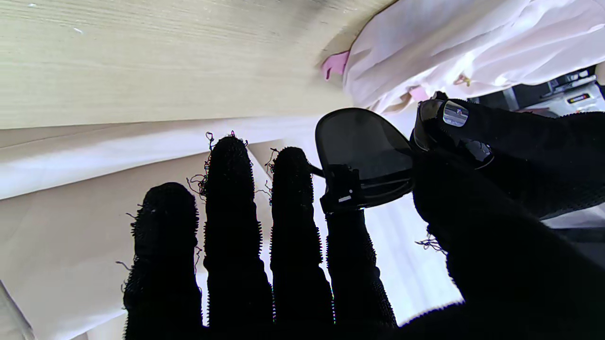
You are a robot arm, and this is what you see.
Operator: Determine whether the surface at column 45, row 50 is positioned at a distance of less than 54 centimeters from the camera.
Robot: Yes
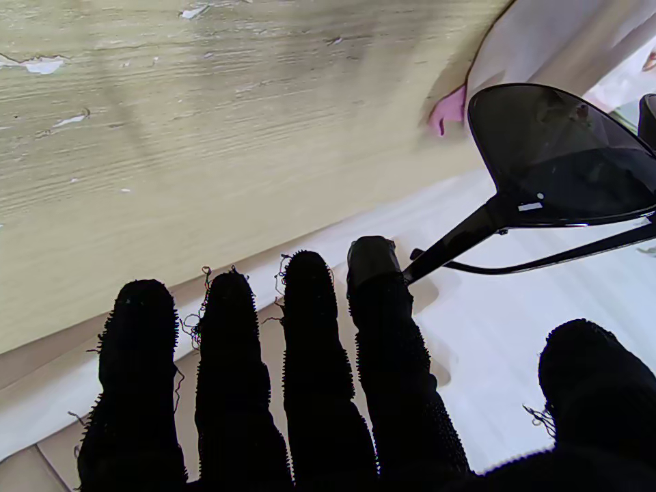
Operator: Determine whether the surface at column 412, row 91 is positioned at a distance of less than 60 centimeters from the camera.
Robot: Yes
